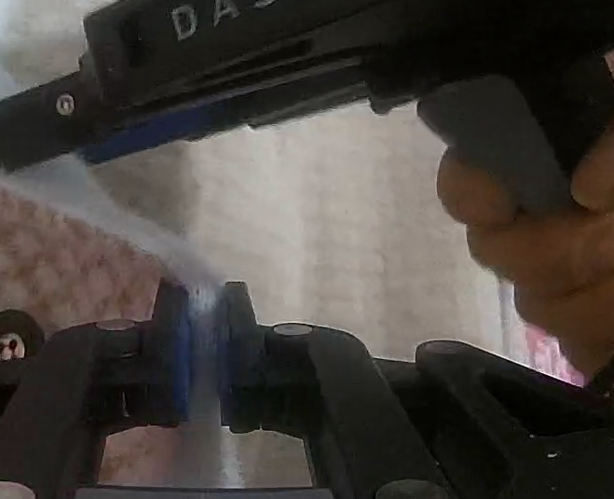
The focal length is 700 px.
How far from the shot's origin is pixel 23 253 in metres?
0.193

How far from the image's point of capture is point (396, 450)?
0.076m

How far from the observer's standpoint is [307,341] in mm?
107

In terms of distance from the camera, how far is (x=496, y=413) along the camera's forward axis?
0.083 metres

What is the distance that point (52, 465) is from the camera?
0.224 ft

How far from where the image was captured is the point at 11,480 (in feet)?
0.213

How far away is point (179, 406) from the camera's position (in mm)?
105

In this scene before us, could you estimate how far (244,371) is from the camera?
0.109 m

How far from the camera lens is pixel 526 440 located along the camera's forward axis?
0.248ft

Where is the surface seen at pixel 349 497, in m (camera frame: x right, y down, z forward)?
(0.005, 0.025, 0.068)

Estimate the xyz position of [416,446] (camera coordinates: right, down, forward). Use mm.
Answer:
(13, 22, 77)
